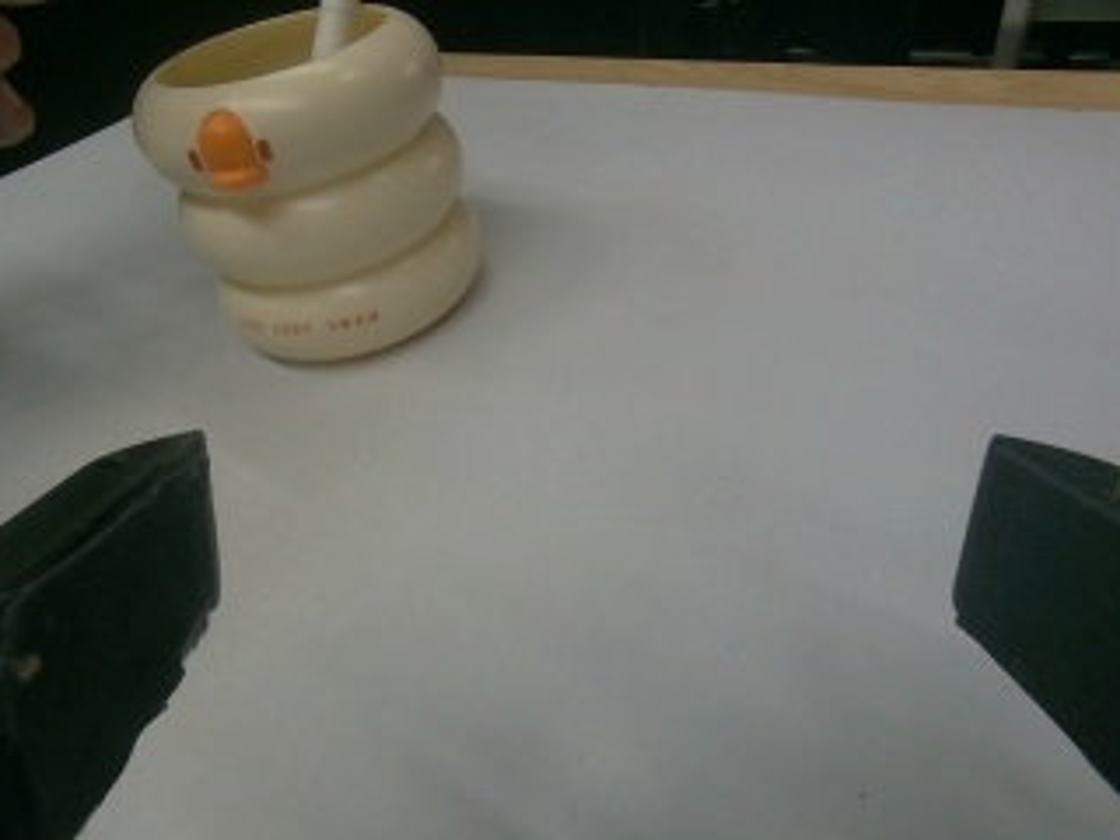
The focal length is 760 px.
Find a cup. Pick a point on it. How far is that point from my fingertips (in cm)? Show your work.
Where the fingertips would meet: pixel (566, 463), depth ≈ 11.2 cm
Cup: pixel (302, 148), depth ≈ 21.9 cm
Ahead = object depth - fingertip depth = 21.9 - 11.2 = 10.7 cm
Right of the fingertips ≈ -6.8 cm
Down from the fingertips ≈ -8.5 cm
Distance = sqrt(ahead^2 + right^2 + down^2) = sqrt(10.7^2 + (-6.8)^2 + (-8.5)^2) = 15.3 cm
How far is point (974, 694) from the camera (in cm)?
15.0
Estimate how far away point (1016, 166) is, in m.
0.29
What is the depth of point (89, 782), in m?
0.06
